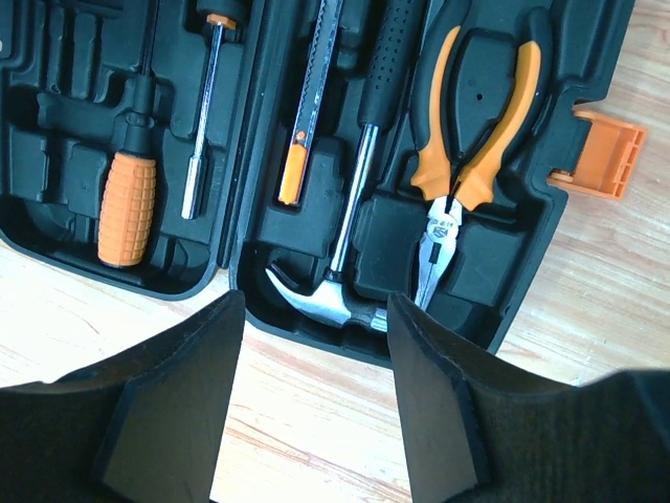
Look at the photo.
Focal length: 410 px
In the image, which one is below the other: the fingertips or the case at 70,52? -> The fingertips
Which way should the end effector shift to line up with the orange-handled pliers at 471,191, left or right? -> right
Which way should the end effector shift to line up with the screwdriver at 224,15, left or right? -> left
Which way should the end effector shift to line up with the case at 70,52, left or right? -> left
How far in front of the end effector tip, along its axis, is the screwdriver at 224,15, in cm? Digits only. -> 13.2
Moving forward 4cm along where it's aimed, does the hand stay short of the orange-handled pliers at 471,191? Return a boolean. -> True
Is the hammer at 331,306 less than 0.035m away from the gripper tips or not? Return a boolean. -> False
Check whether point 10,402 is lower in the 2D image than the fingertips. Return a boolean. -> True
